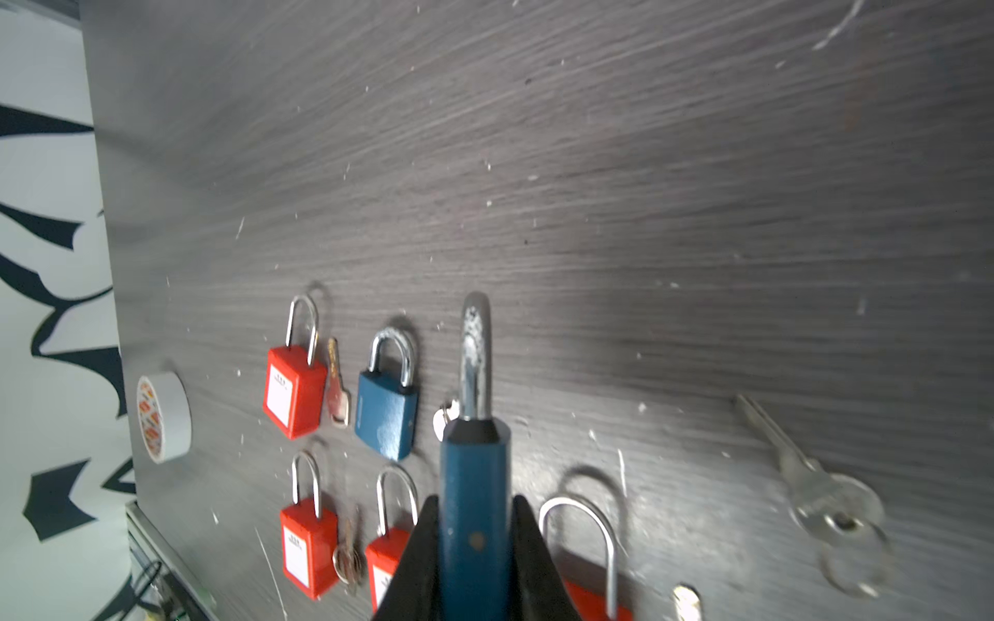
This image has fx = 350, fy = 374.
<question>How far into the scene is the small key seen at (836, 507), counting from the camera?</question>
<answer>0.097 metres.</answer>
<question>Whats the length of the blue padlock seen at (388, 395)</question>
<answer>0.063 metres.</answer>
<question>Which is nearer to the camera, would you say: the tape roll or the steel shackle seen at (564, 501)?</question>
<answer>The steel shackle.</answer>
